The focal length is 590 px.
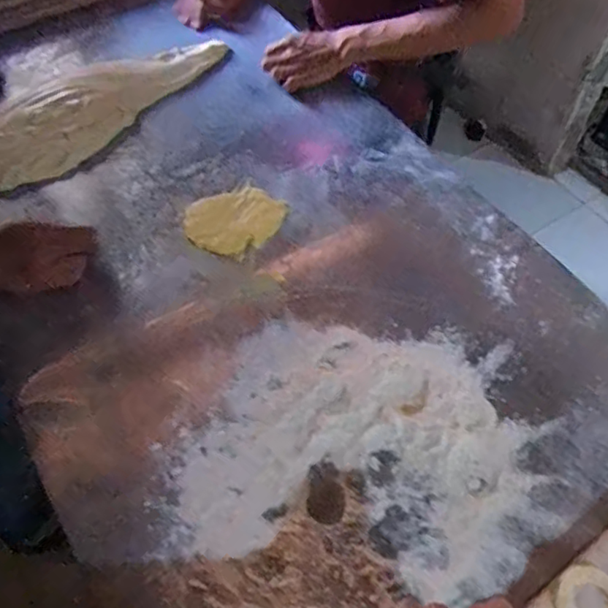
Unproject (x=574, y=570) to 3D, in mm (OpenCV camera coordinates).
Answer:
(242, 238, 523)

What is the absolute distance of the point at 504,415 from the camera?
62.8 centimetres

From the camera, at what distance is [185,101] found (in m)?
0.880

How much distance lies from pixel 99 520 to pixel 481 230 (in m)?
0.560

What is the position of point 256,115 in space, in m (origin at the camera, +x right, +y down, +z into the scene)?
(-0.071, -0.279, 0.867)

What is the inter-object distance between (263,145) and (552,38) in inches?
55.42

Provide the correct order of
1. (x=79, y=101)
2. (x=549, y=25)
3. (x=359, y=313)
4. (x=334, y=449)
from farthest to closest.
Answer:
(x=549, y=25), (x=79, y=101), (x=359, y=313), (x=334, y=449)

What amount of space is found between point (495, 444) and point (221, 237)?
0.406 m

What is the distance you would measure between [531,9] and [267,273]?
1.563 meters

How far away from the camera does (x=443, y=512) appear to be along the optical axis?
571 millimetres

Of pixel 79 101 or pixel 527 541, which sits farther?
pixel 79 101

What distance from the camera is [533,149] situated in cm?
201.5

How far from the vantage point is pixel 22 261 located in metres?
0.701

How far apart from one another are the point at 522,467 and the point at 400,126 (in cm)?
50.3

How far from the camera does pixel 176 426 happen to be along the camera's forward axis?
0.614 metres

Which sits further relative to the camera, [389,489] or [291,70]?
[291,70]

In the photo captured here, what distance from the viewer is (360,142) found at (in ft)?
2.727

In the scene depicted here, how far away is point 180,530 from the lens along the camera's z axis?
0.561 meters

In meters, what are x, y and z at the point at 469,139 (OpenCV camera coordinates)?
(0.607, -0.602, 2.149)

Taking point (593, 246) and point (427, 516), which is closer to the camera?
point (427, 516)

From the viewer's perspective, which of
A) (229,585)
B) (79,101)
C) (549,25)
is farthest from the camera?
(549,25)

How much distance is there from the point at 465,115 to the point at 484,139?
11.2 cm

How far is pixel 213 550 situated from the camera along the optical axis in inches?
21.77
